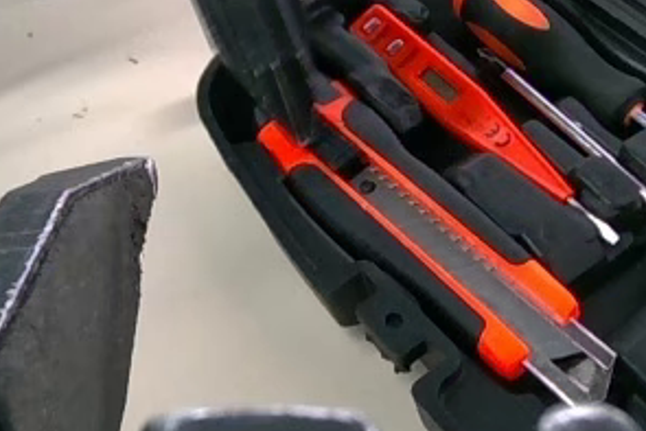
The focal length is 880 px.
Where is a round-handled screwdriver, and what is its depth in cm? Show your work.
Position in the image: (548, 60)
Endpoints: (530, 74), (567, 22)
Span in the image = √((567 − 530)² + (74 − 22)²) = 64 px
Actual span ≈ 2.2 cm
Depth = focal length × actual span ÷ span in the image = 880 × 2.2 ÷ 64 = 30.3 cm
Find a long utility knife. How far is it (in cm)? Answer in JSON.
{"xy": [430, 248], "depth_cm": 25.2}
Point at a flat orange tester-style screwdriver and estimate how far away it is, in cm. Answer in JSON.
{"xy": [445, 95], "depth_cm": 29.2}
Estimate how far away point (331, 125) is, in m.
0.284
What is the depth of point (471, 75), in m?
0.306
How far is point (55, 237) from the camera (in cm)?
7.2
